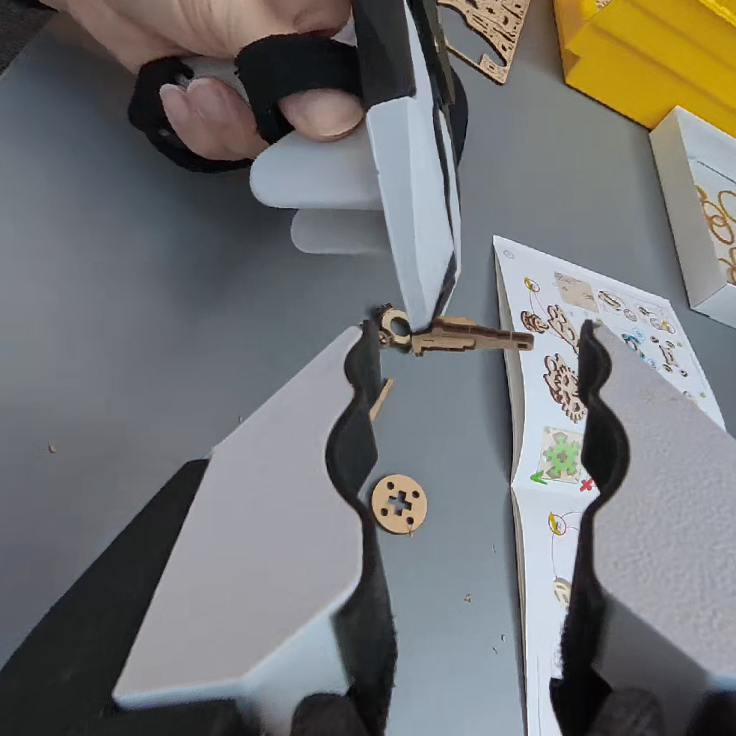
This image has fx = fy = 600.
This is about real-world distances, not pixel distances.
> How far do you reckon pixel (51,372) is from pixel (266,216)?
Approximately 112 mm.
> Estimate the distance between the camera and pixel (51,372).
Approximately 228 mm.
> In terms of depth, which comes first from the camera: pixel (485,543) or pixel (403,200)?
Pixel (403,200).
